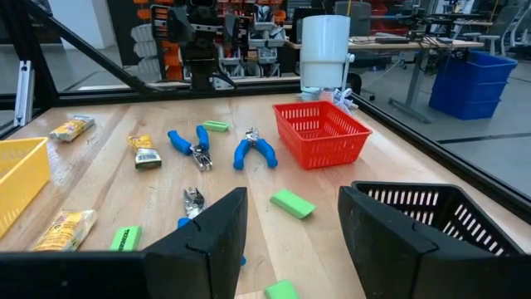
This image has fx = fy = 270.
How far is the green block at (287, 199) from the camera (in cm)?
34.9
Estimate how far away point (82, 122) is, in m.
0.52
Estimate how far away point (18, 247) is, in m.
0.27
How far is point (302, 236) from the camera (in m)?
0.29
